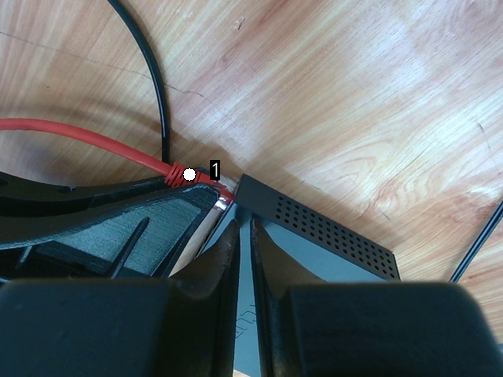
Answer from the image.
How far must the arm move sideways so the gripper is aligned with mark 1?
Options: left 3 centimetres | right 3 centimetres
left 3 centimetres
